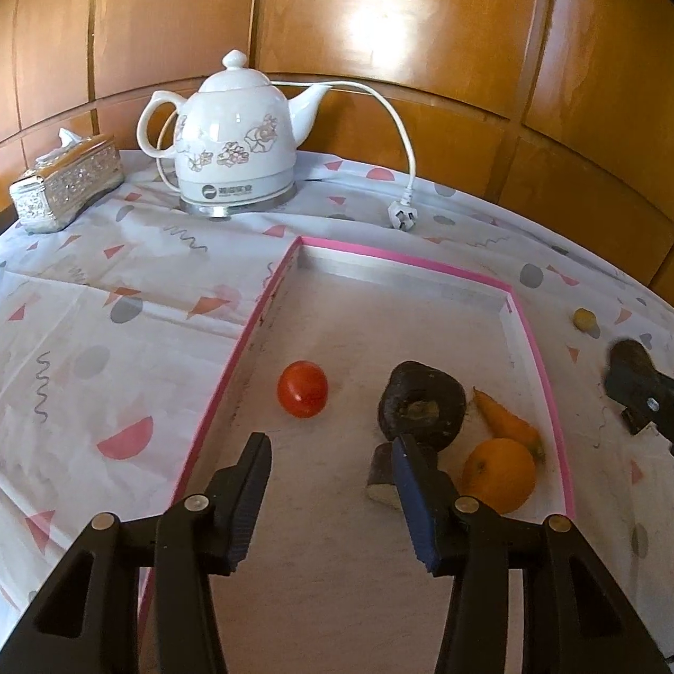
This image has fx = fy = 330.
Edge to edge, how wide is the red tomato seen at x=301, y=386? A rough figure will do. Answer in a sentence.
The span of the red tomato seen at x=301, y=386 from edge to edge is 25mm.
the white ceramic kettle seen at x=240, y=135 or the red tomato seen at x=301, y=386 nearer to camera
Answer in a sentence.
Between the red tomato seen at x=301, y=386 and the white ceramic kettle seen at x=240, y=135, the nearer to the camera turns out to be the red tomato.
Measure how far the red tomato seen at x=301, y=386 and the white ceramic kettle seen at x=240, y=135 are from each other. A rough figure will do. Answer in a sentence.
The estimated distance from the white ceramic kettle seen at x=240, y=135 to the red tomato seen at x=301, y=386 is 269mm.
